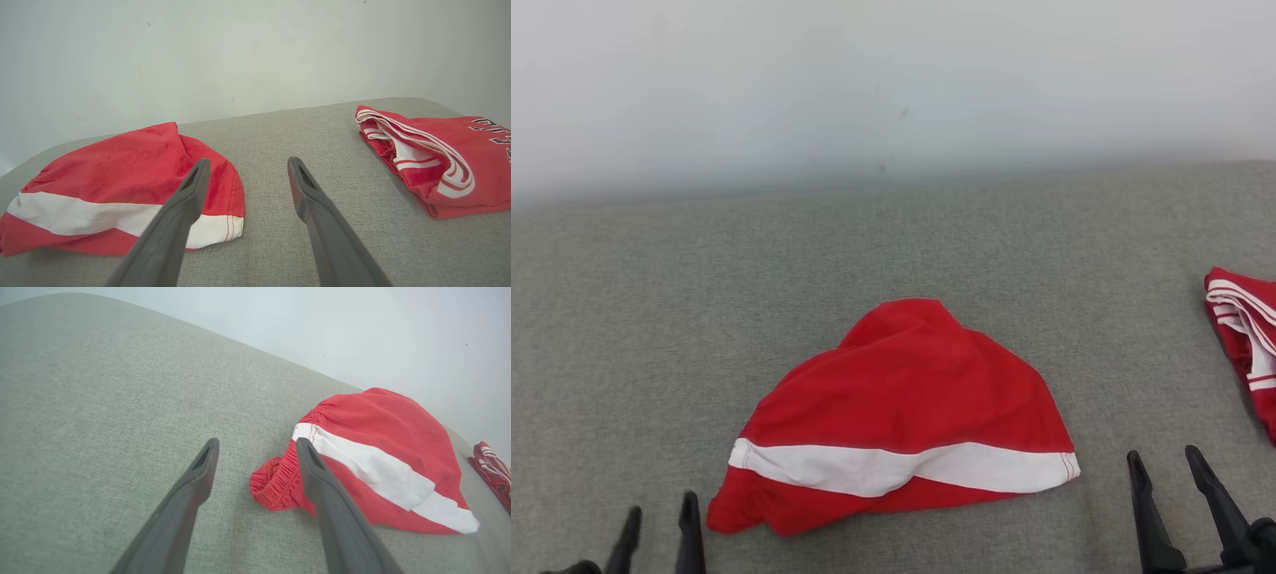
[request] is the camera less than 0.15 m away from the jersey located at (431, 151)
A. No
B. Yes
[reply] A.
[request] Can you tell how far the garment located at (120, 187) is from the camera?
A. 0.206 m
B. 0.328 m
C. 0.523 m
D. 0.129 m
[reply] A.
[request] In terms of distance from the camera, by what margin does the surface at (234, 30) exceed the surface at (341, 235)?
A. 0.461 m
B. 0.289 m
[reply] A.
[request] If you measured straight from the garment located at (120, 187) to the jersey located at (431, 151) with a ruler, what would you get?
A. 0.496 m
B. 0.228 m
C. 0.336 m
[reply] C.
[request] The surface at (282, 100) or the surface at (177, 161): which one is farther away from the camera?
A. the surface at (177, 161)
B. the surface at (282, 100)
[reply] B.
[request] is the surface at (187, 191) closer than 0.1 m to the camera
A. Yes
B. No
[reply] A.
